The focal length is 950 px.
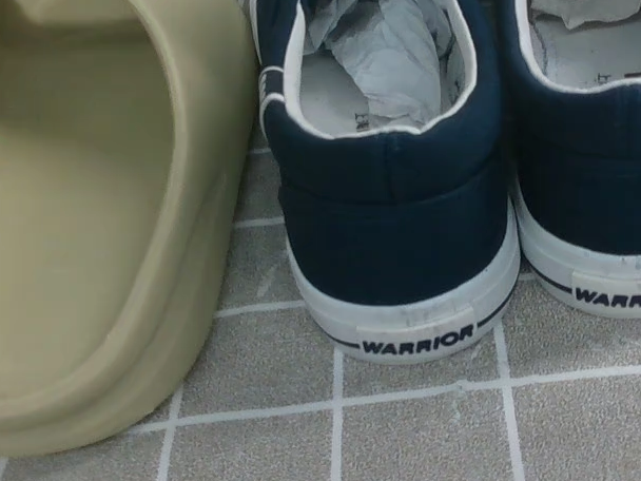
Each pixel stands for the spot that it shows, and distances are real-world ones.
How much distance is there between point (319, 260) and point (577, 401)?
8.1cm

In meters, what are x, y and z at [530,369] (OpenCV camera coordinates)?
(0.060, 0.037, 0.269)

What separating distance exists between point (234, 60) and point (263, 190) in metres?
0.055

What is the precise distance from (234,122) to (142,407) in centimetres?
11.4

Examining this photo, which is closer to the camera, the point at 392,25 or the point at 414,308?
the point at 414,308

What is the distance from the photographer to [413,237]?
24.8cm

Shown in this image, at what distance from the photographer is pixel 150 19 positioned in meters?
0.324

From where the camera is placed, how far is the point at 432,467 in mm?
254

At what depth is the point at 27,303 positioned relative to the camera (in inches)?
12.34

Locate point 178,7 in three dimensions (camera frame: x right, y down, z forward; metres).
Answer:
(-0.050, -0.083, 0.347)

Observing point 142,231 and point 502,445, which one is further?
point 142,231

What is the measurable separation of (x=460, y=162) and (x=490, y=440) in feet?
0.251

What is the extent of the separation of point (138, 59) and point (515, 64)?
0.196 m

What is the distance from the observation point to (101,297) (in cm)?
31.0

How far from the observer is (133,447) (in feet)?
0.921

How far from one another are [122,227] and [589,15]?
180 millimetres

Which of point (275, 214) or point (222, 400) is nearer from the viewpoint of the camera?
point (222, 400)

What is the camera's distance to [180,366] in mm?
289

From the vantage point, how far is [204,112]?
326 millimetres

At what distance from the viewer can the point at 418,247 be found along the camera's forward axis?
250mm

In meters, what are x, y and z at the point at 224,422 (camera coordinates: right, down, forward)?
(-0.028, 0.052, 0.280)
